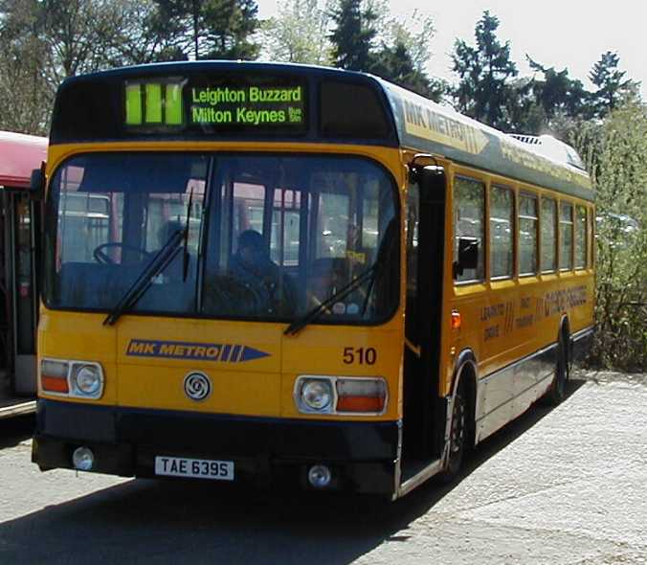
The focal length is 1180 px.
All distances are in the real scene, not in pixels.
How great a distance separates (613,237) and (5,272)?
11.1 metres

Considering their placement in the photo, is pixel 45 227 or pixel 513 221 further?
pixel 513 221

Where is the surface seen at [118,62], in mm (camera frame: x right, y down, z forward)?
(-7311, -7822, 41875)

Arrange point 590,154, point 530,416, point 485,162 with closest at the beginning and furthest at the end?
point 485,162 → point 530,416 → point 590,154

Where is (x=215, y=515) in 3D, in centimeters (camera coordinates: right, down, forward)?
(-74, 161, 812)

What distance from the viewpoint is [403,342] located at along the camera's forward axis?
23.9 feet

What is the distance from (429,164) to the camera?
7.98 m

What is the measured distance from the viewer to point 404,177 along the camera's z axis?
24.0 feet

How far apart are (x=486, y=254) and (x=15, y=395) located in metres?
4.64

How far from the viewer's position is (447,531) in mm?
7875

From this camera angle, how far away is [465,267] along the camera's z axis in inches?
330

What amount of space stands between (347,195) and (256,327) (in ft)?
3.22

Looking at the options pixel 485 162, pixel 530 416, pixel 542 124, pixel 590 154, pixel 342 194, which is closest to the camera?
pixel 342 194

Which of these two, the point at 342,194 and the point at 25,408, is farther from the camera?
the point at 25,408

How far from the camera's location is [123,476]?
7.43m

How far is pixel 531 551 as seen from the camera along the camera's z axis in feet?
24.3

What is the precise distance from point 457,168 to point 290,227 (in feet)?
6.92

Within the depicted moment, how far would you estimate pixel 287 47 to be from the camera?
5531 cm

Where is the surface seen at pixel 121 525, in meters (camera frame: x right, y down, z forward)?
(-1.34, 1.61, 7.79)

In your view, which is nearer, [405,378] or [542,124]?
[405,378]

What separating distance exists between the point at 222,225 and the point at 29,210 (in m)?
4.31

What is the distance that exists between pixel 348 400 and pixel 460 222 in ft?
7.63

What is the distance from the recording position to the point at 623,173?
19.7 m
